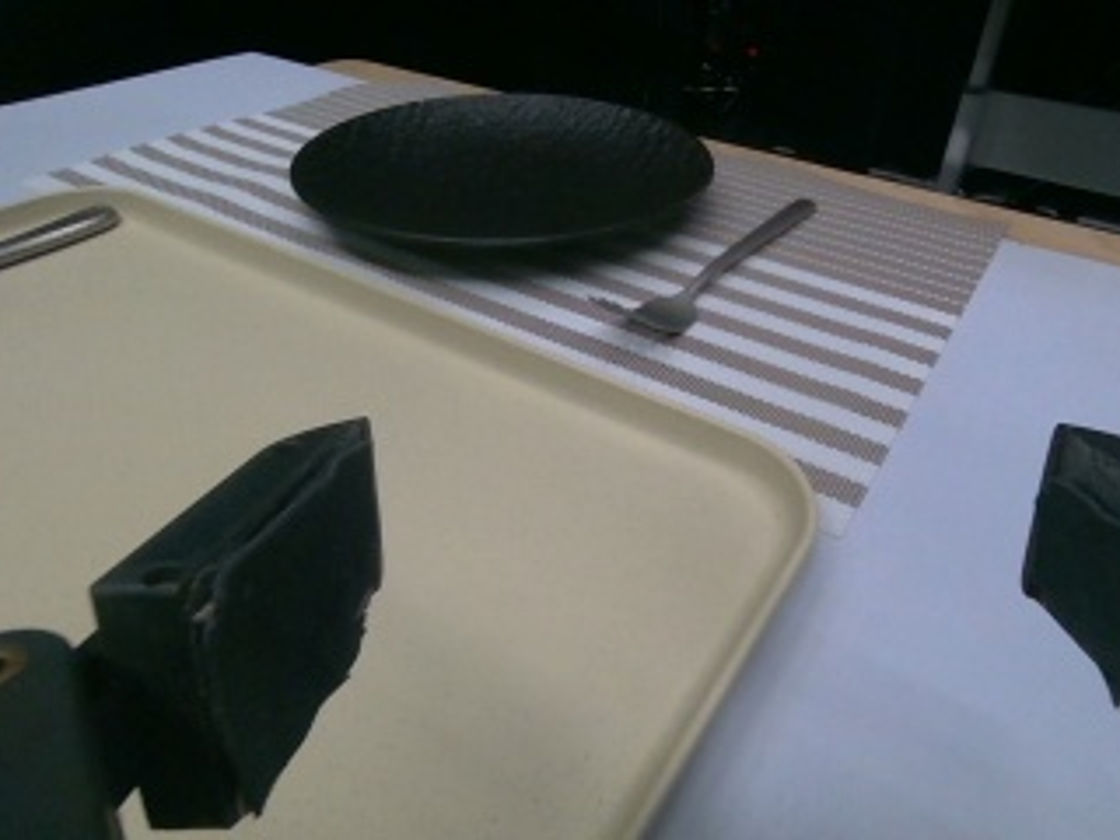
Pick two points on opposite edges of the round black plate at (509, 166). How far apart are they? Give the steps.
Physical span ~ 20.3 cm
Edges: (292, 169), (712, 169)
Span in the image = 712 - 292 = 420 px
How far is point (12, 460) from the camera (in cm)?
22.7
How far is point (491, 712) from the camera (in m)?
0.170
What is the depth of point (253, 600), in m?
0.064
